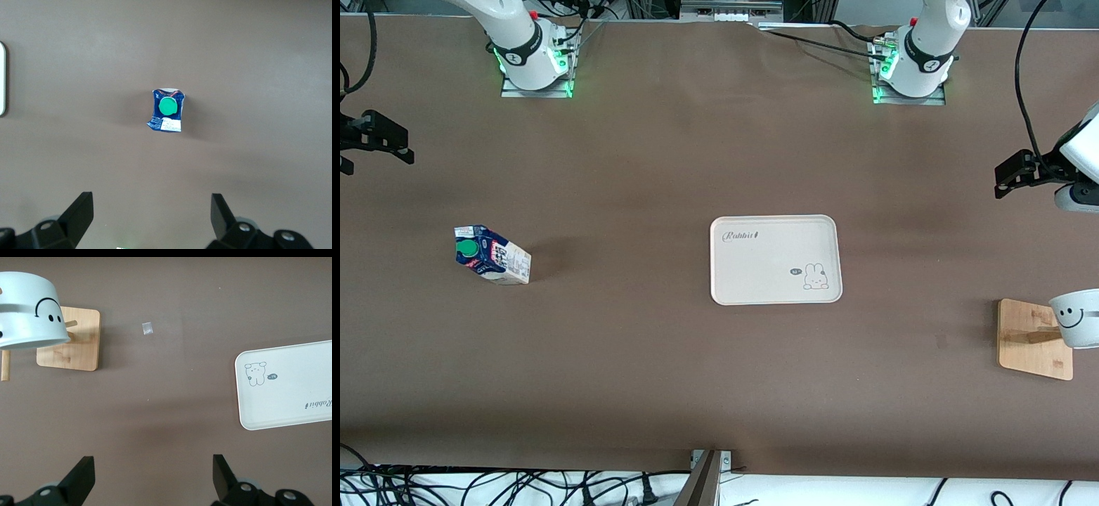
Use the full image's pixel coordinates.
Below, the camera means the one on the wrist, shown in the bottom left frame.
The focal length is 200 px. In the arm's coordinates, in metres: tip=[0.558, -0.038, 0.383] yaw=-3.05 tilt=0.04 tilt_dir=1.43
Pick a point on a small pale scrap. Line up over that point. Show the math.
Small pale scrap: at (147, 329)
Going straight down, the gripper lands at: (165, 388)
Offset right in the image: about -0.043 m
Offset up in the image: about 0.160 m
Image right, in the arm's axes = (cos(yaw), sin(yaw)) = (cos(-3.05), sin(-3.05)) = (-0.996, -0.091)
Image up, in the arm's axes = (-sin(yaw), cos(yaw)) = (0.091, -0.996)
Move = offset right * image right + offset up * image up = -0.043 * (-0.996, -0.091) + 0.160 * (0.091, -0.996) = (0.057, -0.155) m
Goal = tip + move = (0.558, -0.038) + (0.057, -0.155) = (0.615, -0.193) m
Distance to move = sqrt(0.057^2 + (-0.155)^2) = 0.165 m
Lined up before moving (within 0.02 m)? 0.165 >= 0.02, so no
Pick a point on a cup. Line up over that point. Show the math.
Cup: at (30, 311)
Going straight down, the gripper lands at: (165, 388)
Offset right in the image: about -0.163 m
Offset up in the image: about 0.146 m
Image right, in the arm's axes = (cos(yaw), sin(yaw)) = (cos(-3.05), sin(-3.05)) = (-0.996, -0.091)
Image up, in the arm's axes = (-sin(yaw), cos(yaw)) = (0.091, -0.996)
Move = offset right * image right + offset up * image up = -0.163 * (-0.996, -0.091) + 0.146 * (0.091, -0.996) = (0.176, -0.131) m
Goal = tip + move = (0.558, -0.038) + (0.176, -0.131) = (0.734, -0.169) m
Distance to move = sqrt(0.176^2 + (-0.131)^2) = 0.219 m
Lined up before moving (within 0.02 m)? 0.219 >= 0.02, so no
